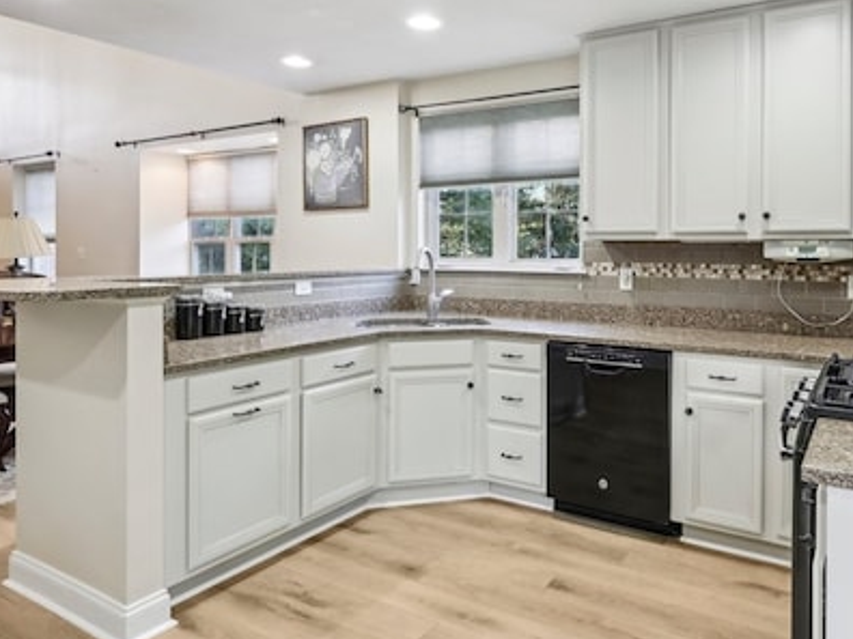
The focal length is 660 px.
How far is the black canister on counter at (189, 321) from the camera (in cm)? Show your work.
Edges: (188, 297), (187, 340)
Real size ≈ 18.8 cm
Size in the image = √((188 - 187)² + (340 - 297)²) = 43 px
Distance = focal length × real size / size in the image = 660 × 18.8 / 43 = 288.6 cm
